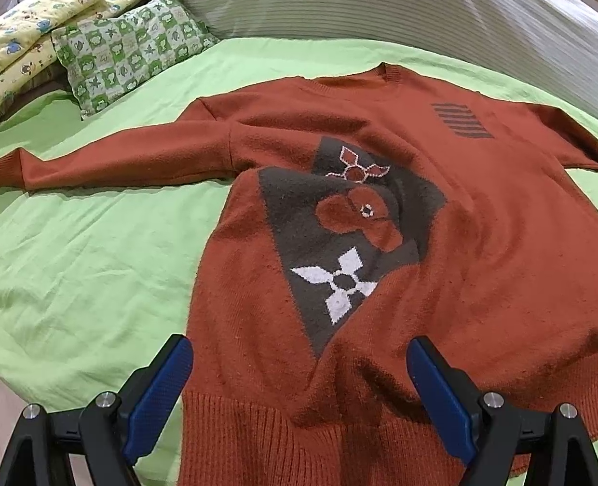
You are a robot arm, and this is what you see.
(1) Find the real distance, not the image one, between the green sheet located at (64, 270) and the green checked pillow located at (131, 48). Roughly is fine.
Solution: 60 cm.
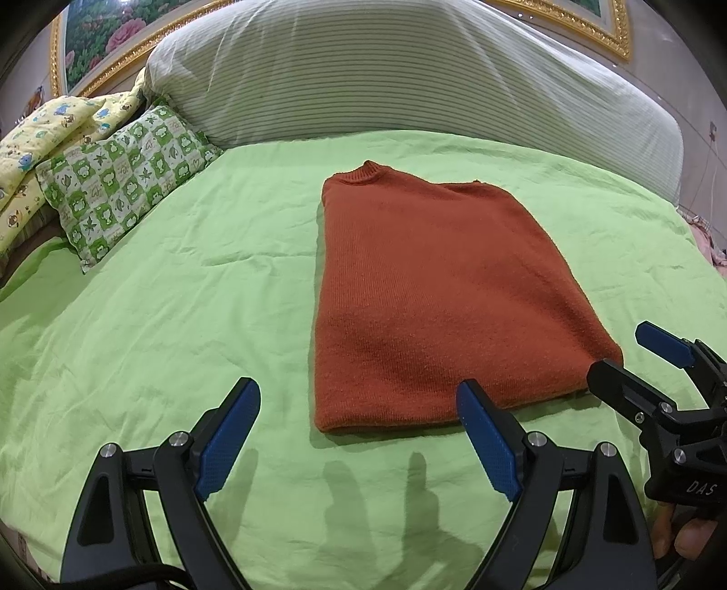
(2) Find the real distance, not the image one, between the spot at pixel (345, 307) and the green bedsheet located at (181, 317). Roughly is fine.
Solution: 18 cm.
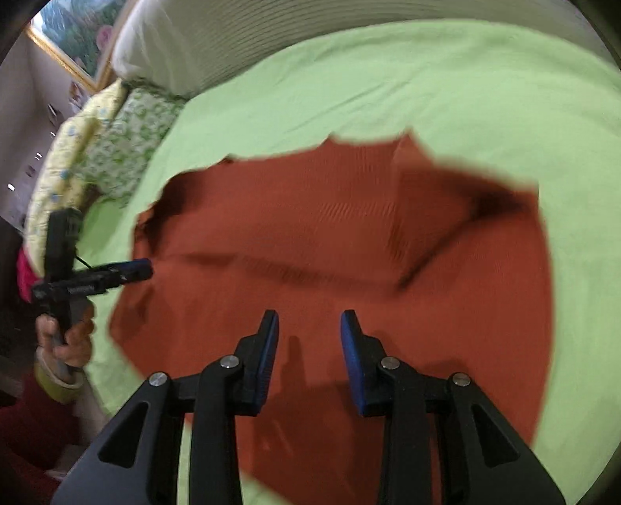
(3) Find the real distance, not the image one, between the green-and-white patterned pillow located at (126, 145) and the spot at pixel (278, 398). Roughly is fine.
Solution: 79 cm.
